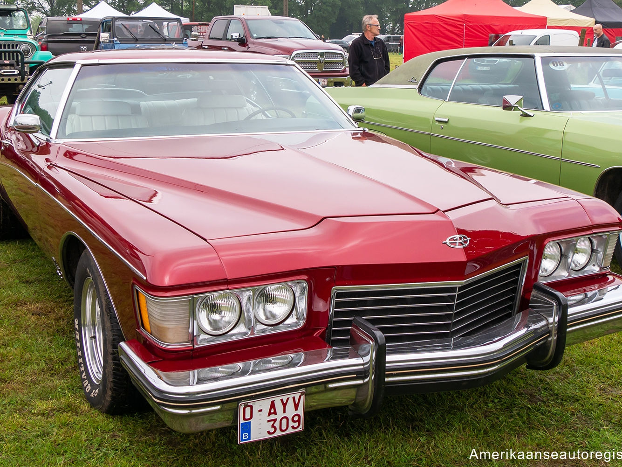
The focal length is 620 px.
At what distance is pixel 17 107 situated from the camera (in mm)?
4348

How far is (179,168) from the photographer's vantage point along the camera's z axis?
2718 millimetres

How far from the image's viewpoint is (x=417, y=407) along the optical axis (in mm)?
2722

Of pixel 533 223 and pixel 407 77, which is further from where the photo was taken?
pixel 407 77

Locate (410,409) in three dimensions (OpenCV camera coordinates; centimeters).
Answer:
(44, 77, 270)

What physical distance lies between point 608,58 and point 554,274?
3.26m

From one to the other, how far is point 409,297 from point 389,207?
343 mm

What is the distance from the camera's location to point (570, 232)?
99.0 inches

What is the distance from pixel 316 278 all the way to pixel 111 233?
738 mm

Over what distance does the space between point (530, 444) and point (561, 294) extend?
0.65 meters

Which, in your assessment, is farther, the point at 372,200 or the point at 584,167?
the point at 584,167

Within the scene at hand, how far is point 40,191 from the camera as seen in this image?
10.1 feet

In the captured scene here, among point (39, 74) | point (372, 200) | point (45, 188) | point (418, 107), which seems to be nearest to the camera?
point (372, 200)

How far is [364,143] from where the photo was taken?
3.31 meters

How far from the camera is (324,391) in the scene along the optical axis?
6.48 ft

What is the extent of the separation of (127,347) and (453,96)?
4275mm

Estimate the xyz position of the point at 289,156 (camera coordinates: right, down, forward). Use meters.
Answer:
(-0.10, -0.36, 2.88)

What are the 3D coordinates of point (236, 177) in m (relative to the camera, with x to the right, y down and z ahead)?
(-0.31, -0.23, 2.59)

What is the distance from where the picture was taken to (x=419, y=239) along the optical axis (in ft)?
7.01

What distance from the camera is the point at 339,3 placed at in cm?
7524

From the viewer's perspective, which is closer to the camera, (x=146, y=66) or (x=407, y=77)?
(x=146, y=66)

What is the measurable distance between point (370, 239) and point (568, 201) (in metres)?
1.05

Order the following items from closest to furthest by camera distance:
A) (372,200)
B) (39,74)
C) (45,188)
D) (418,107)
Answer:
(372,200) < (45,188) < (39,74) < (418,107)
